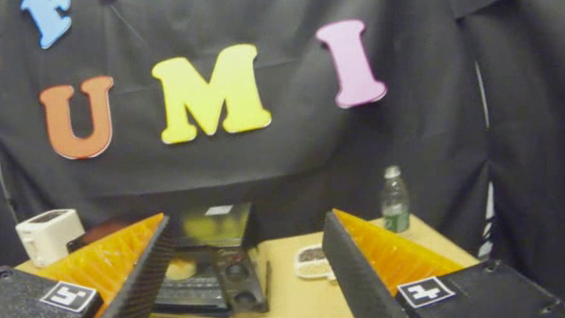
Estimate the distance between the camera and the spot at pixel x=302, y=131. Tell me briefly.
That's 92.3 centimeters.

Tell me the distance between the camera and the spot at pixel x=268, y=79. Tell me briefly.
Estimated at 91.9 centimeters.

Tell me the distance between the camera and the spot at pixel x=416, y=81. Tell me briefly.
Around 92.4 centimeters.

From where this photo was taken, how far away is the spot at pixel x=254, y=94? Tell me briefly.
92.1 centimeters, roughly.

From this vantage point, how far off is the spot at pixel x=215, y=115? Tell me briefly.
That's 92.2 centimeters.

How far does the camera sit from the spot at pixel x=197, y=12? Tell me briefly.
88.2 centimeters from the camera.

